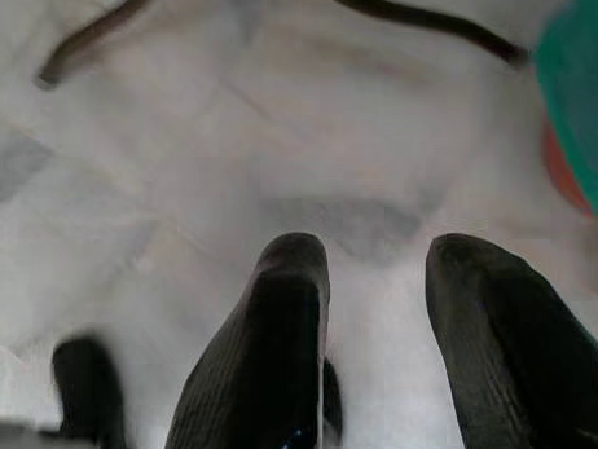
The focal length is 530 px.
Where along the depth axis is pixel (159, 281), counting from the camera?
669 millimetres.
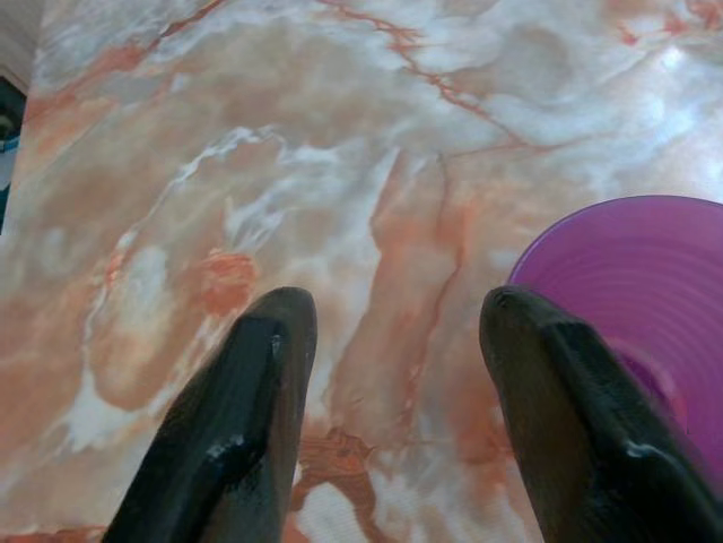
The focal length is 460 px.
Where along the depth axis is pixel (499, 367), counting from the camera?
96 millimetres.
